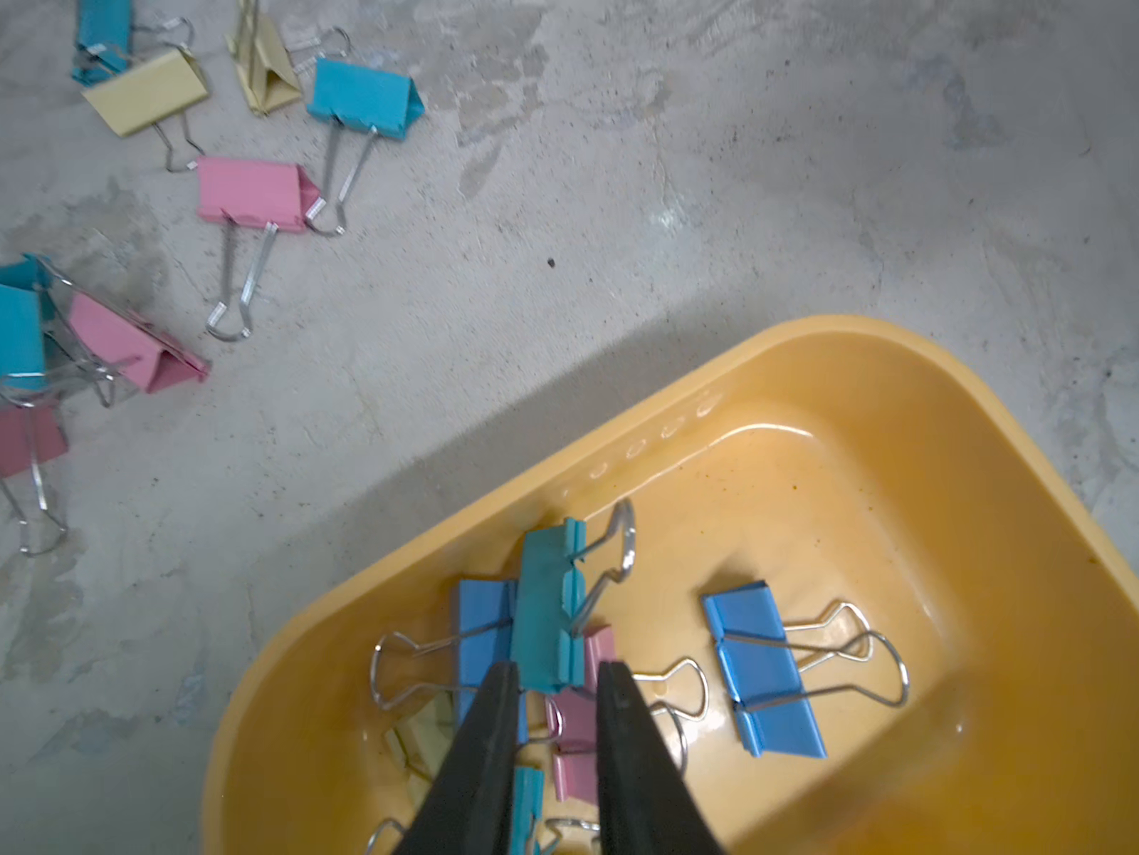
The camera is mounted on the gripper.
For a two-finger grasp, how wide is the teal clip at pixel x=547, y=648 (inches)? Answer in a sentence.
A gripper closing on the teal clip at pixel x=547, y=648 needs an opening of about 0.8 in.
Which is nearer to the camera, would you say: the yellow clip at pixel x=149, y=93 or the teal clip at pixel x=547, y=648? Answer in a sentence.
Weighing the yellow clip at pixel x=149, y=93 against the teal clip at pixel x=547, y=648 for camera distance, the nearer is the teal clip.
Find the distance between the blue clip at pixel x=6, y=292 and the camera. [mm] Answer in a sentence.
The blue clip at pixel x=6, y=292 is at a depth of 194 mm.
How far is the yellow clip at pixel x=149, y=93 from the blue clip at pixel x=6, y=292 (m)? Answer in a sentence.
In the real scene, the yellow clip at pixel x=149, y=93 and the blue clip at pixel x=6, y=292 are separated by 0.118 m, point to point.
